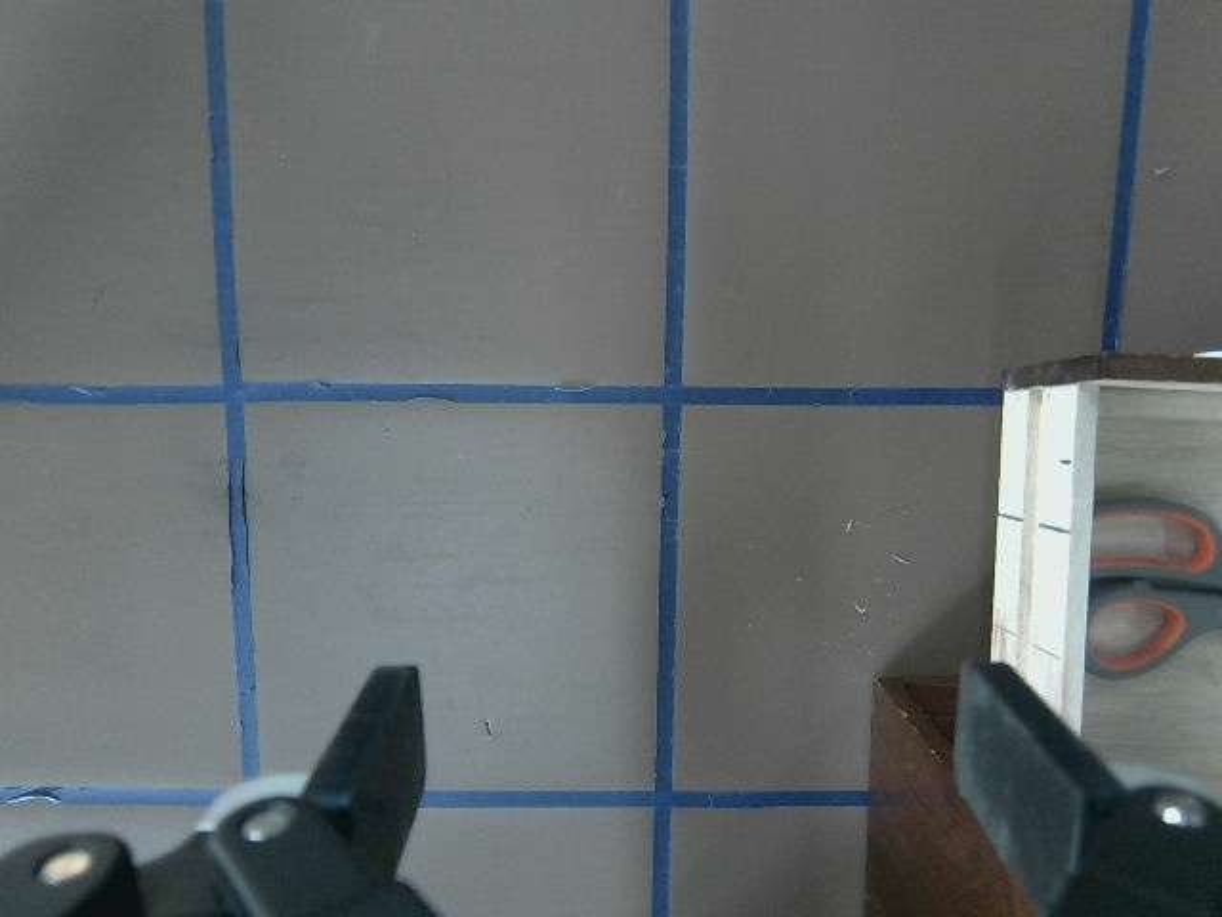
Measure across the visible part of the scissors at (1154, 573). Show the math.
True size ≈ 7.0 cm
Edges: (1154, 501), (1154, 665)
Size in the image = 665 - 501 = 164 px
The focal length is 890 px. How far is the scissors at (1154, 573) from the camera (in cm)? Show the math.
Depth = focal length * true size / size in the image = 890 * 7.0 / 164 = 38.0 cm
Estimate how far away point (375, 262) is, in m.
0.47
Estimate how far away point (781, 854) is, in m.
0.53
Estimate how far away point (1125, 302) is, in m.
0.48
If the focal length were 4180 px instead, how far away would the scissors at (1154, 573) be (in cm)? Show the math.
Depth = focal length * true size / size in the image = 4180 * 7.0 / 164 = 178.4 cm
